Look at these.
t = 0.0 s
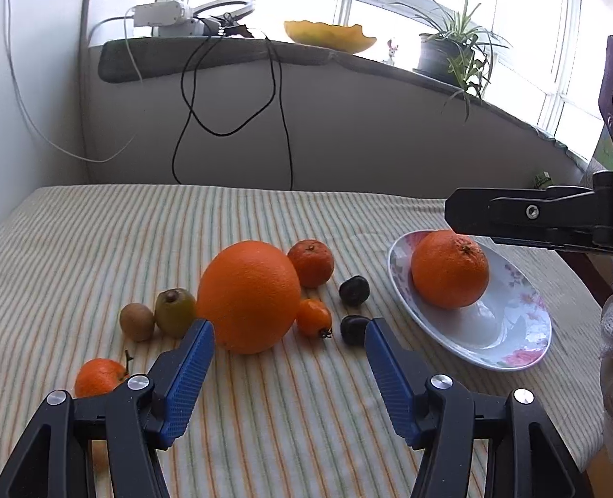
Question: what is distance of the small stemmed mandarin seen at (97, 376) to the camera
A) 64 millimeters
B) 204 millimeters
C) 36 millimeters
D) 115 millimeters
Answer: D

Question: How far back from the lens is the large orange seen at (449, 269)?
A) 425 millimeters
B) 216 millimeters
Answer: B

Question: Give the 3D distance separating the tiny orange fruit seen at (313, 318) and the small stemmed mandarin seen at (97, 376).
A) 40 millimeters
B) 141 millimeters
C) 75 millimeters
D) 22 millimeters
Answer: B

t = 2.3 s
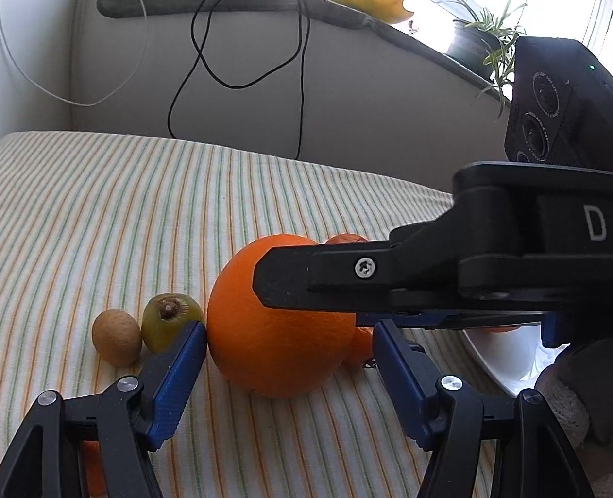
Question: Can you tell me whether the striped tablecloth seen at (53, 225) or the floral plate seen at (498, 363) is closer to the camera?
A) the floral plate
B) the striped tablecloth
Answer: B

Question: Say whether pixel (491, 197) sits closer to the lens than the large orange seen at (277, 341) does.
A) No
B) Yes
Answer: B

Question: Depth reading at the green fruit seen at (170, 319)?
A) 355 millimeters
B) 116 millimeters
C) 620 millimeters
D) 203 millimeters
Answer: B

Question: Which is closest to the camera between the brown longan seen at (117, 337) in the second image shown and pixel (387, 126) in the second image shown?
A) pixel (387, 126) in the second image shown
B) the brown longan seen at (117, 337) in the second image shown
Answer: B

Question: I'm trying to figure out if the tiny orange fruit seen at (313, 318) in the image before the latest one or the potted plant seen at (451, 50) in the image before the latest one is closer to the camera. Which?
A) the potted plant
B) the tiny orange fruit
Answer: B

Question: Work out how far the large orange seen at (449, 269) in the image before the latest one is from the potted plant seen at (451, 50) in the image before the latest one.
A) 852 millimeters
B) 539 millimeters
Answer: B

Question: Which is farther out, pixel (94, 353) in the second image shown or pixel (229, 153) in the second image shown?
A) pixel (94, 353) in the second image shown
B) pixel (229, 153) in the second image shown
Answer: B

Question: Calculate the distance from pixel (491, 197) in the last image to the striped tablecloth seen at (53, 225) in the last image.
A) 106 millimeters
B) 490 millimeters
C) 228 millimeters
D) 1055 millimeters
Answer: C

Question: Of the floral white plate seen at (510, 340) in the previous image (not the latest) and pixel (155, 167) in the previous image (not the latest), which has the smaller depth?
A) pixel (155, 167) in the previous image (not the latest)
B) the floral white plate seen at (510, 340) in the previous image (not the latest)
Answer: B

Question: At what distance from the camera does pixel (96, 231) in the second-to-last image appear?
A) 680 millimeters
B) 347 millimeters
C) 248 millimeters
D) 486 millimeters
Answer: C

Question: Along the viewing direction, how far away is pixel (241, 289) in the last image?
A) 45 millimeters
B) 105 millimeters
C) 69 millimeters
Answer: B

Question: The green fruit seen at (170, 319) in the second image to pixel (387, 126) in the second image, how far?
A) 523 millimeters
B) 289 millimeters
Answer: A

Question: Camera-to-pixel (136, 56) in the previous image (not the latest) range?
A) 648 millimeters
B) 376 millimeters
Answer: B

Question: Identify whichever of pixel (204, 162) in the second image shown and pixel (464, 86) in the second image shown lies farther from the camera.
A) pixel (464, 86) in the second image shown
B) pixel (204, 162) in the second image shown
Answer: A

